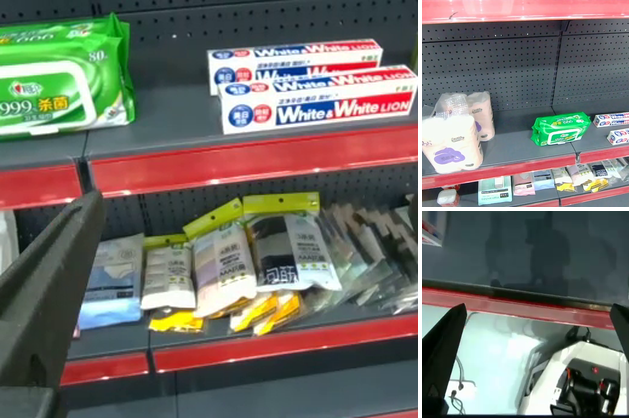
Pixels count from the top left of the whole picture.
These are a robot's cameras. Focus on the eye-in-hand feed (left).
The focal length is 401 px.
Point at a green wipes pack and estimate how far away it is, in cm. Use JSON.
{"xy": [20, 79], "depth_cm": 38.9}
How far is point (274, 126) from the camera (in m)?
0.423
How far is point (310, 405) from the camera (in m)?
0.958
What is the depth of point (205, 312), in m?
0.710
